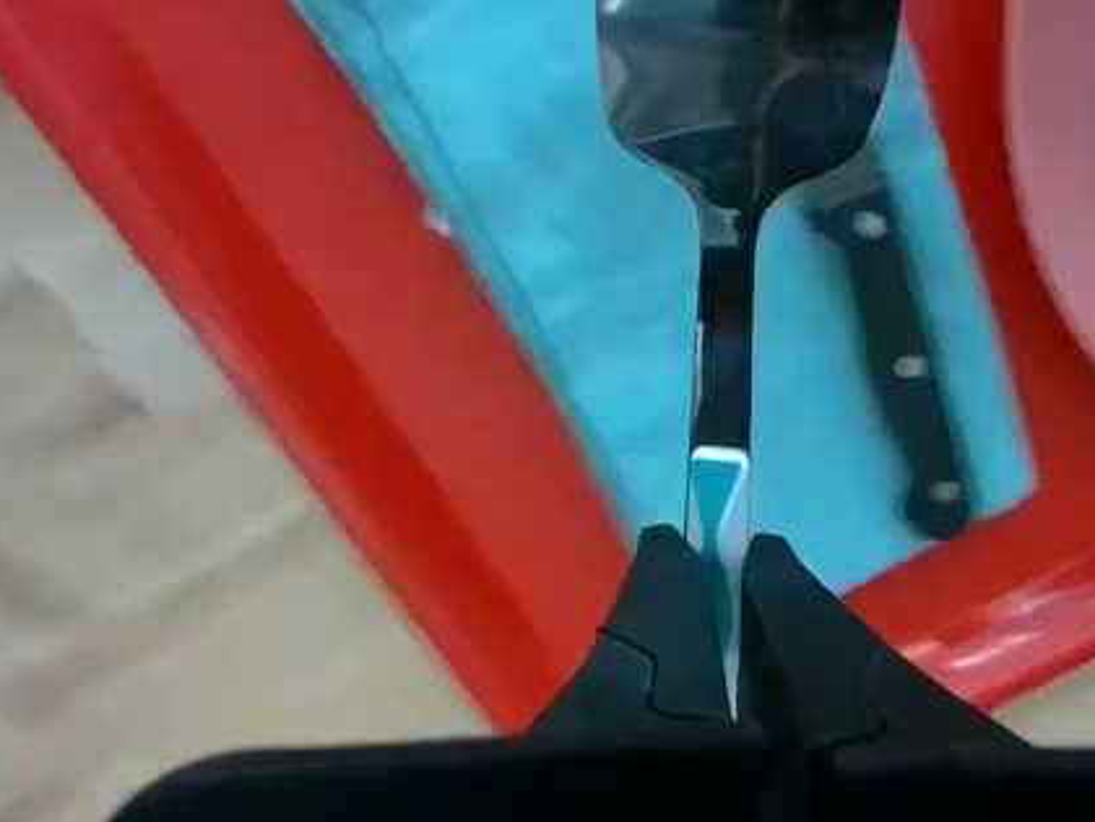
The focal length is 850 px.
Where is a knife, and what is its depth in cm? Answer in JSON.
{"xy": [851, 214], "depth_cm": 21.2}
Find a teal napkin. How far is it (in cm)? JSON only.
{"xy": [459, 35], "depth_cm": 18.4}
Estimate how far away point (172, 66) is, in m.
0.187
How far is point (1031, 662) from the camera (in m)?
0.261
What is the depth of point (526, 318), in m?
0.211
